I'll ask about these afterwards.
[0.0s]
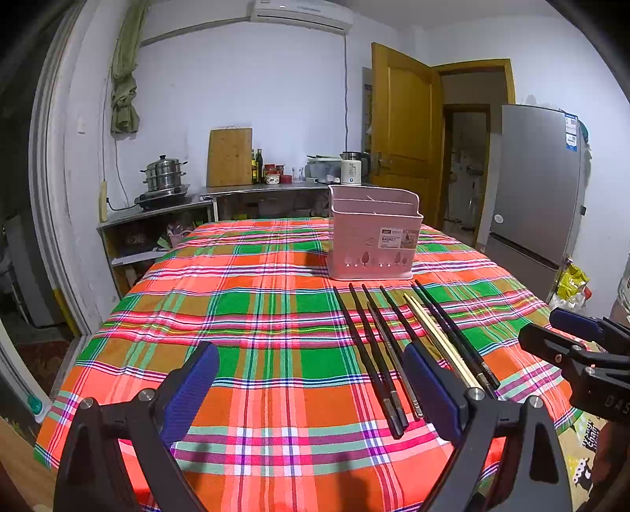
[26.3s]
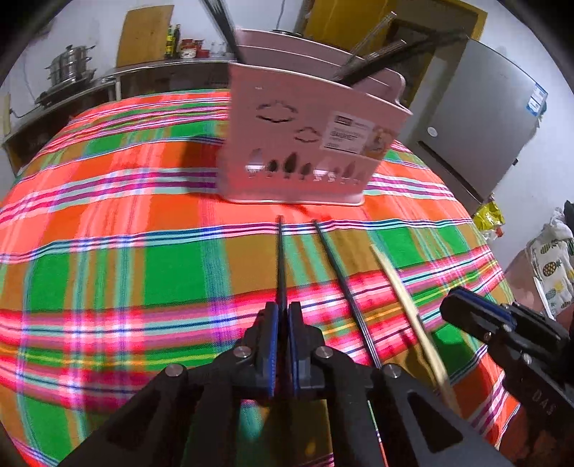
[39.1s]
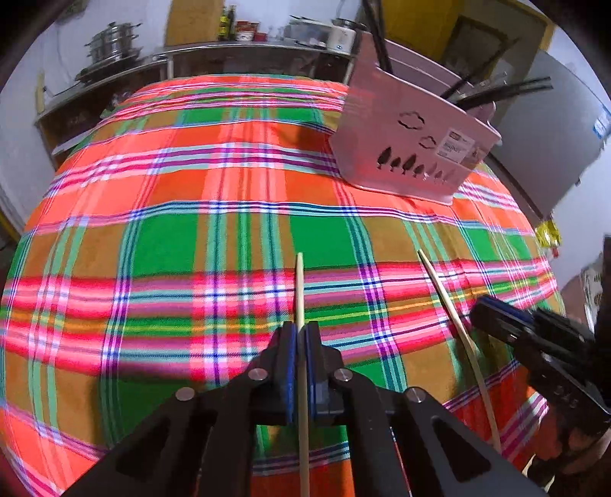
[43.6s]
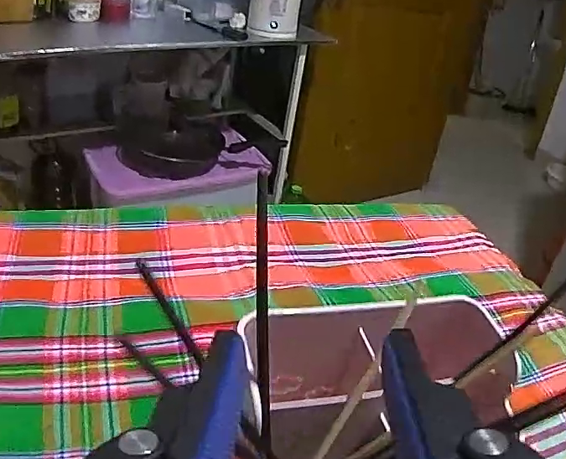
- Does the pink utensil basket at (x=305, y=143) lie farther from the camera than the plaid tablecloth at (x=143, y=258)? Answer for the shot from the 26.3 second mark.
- yes
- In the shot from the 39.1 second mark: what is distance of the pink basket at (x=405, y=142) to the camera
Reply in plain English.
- The camera is 164 mm from the pink basket at (x=405, y=142).
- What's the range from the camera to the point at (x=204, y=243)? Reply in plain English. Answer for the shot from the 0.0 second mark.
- About 511 mm from the camera.
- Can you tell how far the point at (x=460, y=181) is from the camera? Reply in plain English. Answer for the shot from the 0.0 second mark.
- The point at (x=460, y=181) sits about 3191 mm away.
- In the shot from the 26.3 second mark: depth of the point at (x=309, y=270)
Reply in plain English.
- Its depth is about 151 mm.
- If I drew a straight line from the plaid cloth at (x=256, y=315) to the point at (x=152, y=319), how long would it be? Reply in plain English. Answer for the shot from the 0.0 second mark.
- Around 146 mm.
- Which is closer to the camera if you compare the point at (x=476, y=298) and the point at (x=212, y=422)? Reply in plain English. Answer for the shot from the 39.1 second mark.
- The point at (x=212, y=422) is nearer the lens.
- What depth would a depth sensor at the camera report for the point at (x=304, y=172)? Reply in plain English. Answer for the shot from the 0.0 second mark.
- It's 1799 mm away.
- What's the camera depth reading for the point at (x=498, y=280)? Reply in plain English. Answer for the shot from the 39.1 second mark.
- 186 mm, roughly.
